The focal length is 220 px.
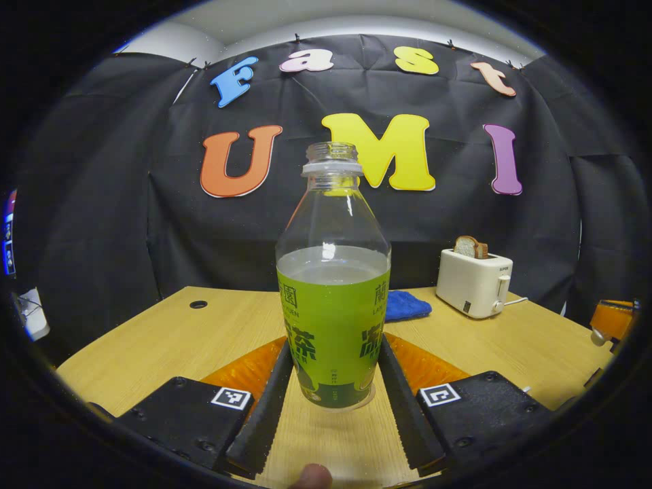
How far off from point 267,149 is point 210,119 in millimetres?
331

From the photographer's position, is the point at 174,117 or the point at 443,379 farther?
the point at 174,117

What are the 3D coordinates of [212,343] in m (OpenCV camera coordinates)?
(-0.209, 0.202, 0.318)

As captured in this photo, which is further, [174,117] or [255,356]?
[174,117]

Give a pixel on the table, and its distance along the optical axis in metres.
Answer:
(168, 343), 0.286 metres

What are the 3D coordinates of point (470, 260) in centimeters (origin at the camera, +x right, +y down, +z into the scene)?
(31.2, 3.8, 39.5)

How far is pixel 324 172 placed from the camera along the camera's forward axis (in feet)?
0.310

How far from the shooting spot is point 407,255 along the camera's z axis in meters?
0.574

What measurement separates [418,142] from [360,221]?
1.999ft

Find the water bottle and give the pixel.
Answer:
(333,285)

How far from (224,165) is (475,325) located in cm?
83.0

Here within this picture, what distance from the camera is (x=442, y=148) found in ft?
1.765

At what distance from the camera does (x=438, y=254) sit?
1.893 feet

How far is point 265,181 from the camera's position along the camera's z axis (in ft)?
1.916

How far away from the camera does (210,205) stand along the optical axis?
0.596m

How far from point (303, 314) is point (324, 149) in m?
0.088

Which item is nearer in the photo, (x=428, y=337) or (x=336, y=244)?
(x=336, y=244)

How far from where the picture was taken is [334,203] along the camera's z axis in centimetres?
9.6

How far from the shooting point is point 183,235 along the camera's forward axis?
1.990ft
